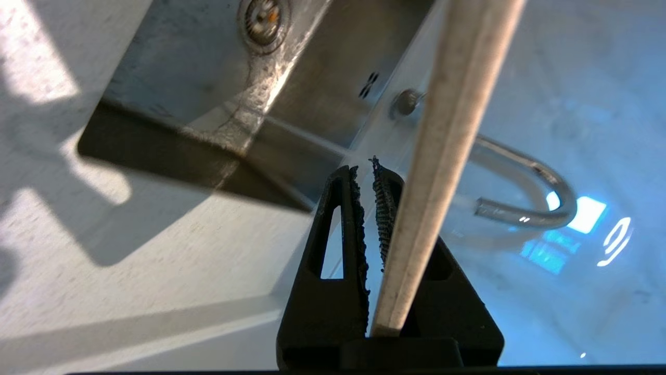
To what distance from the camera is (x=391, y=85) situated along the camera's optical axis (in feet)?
1.94

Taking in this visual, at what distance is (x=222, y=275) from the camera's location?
0.45 meters

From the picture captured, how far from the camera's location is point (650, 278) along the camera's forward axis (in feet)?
1.58

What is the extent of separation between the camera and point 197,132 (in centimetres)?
56.8

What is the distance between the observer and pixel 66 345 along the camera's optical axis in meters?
0.30

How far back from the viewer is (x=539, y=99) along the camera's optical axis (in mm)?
580

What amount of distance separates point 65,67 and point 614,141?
2.277ft

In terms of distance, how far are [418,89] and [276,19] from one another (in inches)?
11.10

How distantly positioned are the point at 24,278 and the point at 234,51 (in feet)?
1.42

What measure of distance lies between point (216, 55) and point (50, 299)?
40.2 cm

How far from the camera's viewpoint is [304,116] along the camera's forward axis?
643 millimetres

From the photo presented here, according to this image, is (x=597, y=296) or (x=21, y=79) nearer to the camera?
(x=21, y=79)

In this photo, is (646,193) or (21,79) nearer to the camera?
(21,79)

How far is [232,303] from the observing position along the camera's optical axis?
49.9 centimetres

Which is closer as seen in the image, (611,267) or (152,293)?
(152,293)

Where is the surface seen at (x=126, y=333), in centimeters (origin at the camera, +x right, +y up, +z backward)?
(-21.3, -14.9, -34.1)

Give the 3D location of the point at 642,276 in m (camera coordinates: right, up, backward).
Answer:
(0.456, -0.130, -0.485)

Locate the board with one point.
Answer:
(442,157)
